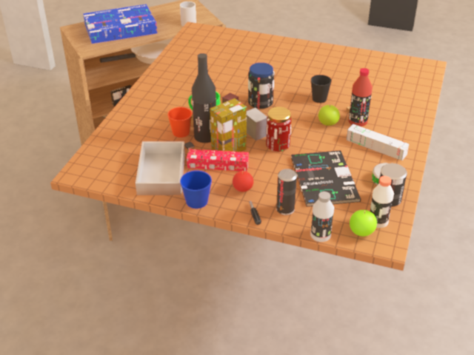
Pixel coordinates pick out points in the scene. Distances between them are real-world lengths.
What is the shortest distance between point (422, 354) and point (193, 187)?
3.986 ft

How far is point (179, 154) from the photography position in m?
2.206

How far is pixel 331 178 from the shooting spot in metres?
2.098

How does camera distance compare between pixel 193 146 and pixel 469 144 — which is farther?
pixel 469 144

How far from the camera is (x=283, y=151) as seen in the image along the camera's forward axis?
222.1 cm

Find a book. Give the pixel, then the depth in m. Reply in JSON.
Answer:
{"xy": [324, 177], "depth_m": 2.103}

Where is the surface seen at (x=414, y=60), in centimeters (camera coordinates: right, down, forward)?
(68.0, -45.0, 266.7)

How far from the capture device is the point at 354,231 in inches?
74.82

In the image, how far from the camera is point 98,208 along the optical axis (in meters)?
3.300

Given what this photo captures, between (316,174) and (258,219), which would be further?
(316,174)

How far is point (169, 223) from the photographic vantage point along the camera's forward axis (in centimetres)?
321.5

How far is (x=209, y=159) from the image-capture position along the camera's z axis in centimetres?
212.8

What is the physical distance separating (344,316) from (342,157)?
878 millimetres

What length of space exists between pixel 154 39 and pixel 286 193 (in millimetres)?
1352

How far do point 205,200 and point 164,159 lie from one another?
0.263m

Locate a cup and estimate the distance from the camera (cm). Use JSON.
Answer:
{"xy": [180, 121], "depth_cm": 223.0}

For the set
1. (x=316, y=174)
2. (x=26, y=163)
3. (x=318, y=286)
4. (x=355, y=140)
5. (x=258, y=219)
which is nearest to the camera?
(x=258, y=219)

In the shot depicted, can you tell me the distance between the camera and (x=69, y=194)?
3375 millimetres

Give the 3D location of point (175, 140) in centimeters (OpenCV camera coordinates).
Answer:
(-20.2, -12.0, 227.0)
